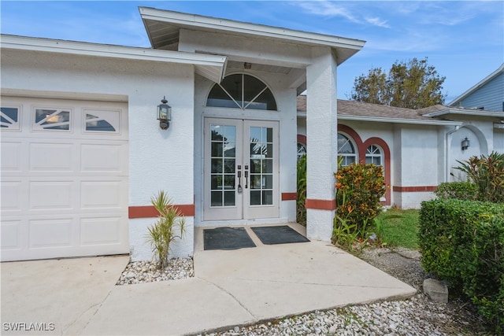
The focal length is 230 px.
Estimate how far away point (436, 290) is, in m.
2.664
